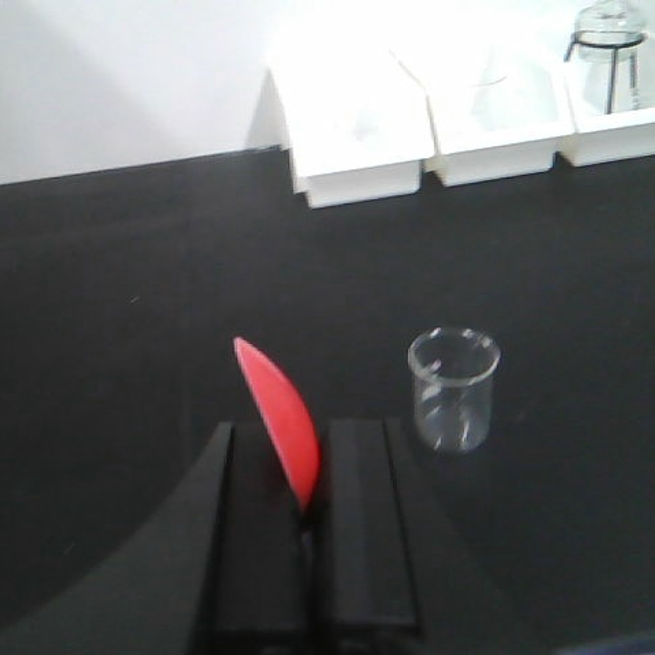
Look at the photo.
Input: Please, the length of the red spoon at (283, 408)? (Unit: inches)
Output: 1.0 inches
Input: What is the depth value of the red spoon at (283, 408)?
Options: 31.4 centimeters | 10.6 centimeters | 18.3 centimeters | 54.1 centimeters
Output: 10.6 centimeters
